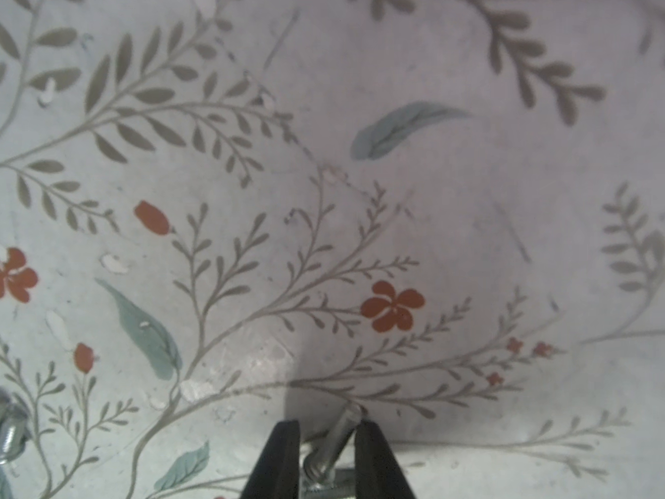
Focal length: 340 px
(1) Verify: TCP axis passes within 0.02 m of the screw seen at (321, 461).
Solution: Yep
